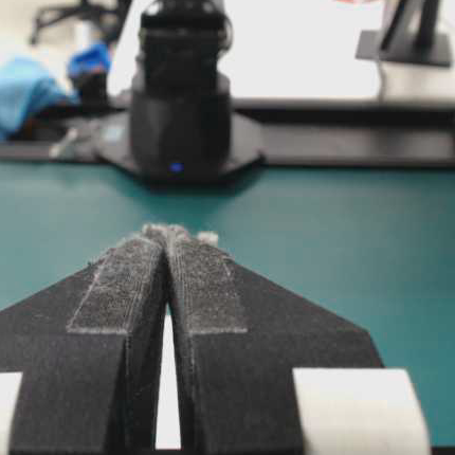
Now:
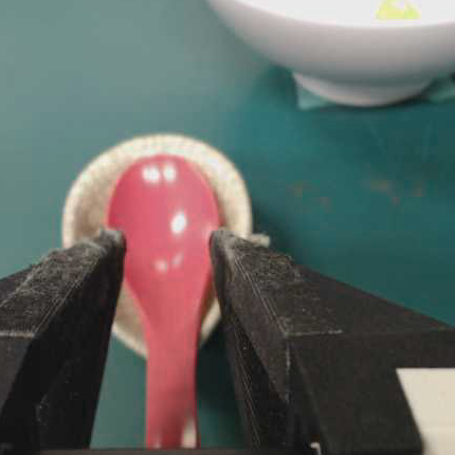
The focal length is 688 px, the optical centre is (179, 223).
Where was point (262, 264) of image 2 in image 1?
on the gripper
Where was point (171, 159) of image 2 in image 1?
out of view
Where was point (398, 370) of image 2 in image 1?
on the gripper
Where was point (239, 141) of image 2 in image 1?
out of view
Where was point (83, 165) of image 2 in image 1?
out of view
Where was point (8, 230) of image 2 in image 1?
out of view
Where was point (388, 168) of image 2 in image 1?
out of view
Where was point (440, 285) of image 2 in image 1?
out of view
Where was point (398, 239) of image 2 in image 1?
out of view
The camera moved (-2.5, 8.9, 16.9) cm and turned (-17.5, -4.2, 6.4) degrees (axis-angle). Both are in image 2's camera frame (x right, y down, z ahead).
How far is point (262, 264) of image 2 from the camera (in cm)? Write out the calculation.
In image 1: it moves with the camera, so can't triangulate
Depth ≈ 13.4 cm
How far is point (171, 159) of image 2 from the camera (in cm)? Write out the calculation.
In image 1: out of view, so can't triangulate
Depth ≈ 23.7 cm
